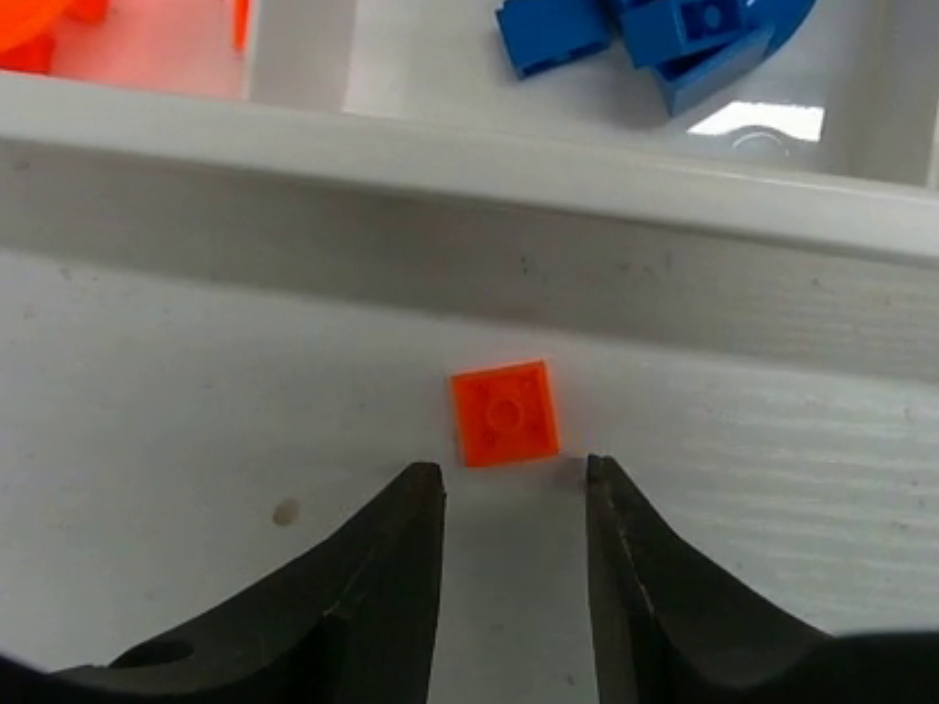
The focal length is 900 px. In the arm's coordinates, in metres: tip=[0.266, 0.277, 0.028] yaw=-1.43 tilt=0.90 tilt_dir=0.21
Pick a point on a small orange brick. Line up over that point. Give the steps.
Small orange brick: pixel (502, 404)
Going straight down, the gripper lands at: (517, 477)
Gap right in the picture ≈ -0.002 m
Gap up in the picture ≈ 0.012 m
Picture right, in the arm's axes = (cos(yaw), sin(yaw)) = (cos(-1.43), sin(-1.43)) = (0.140, -0.990)
Picture up, in the arm's axes = (-sin(yaw), cos(yaw)) = (0.990, 0.140)
Move = gap right × picture right + gap up × picture up = -0.002 × (0.140, -0.990) + 0.012 × (0.990, 0.140) = (0.012, 0.004) m
New position = tip + move = (0.266, 0.277) + (0.012, 0.004) = (0.278, 0.281) m
Length of the move = √(0.012² + 0.004²) = 0.013 m
Lined up before moving (within 0.02 m)? 0.013 < 0.02, so yes
